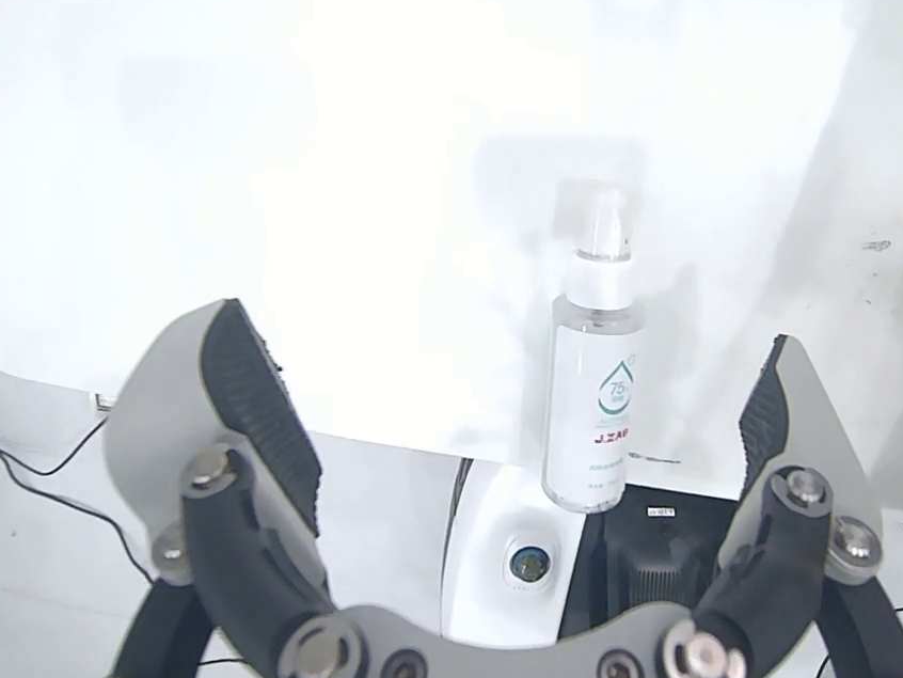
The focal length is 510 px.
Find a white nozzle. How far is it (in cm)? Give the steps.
Location: (602, 280)
Opposite edges: (596, 195), (600, 309)
Size in pixels = √((600 − 596)² + (309 − 195)²) = 114 px
True size ≈ 4.4 cm
Depth = focal length × true size ÷ size in pixels = 510 × 4.4 ÷ 114 = 19.7 cm
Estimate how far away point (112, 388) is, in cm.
24.1
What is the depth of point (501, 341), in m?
0.238
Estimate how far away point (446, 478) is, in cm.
97.5
